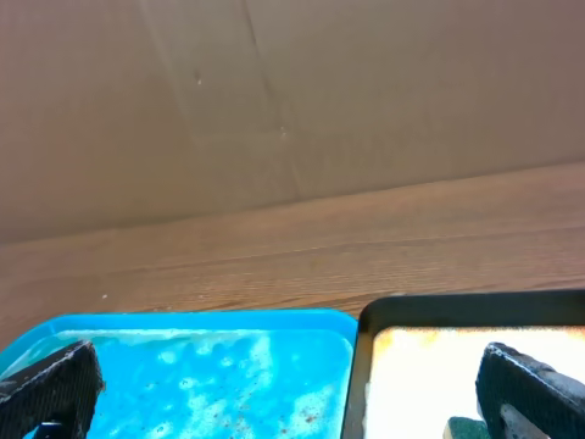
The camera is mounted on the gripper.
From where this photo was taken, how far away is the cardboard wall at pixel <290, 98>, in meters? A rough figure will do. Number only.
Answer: 0.58
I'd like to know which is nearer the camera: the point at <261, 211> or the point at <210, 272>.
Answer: point at <210, 272>
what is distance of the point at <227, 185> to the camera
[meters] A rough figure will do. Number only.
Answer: 0.68
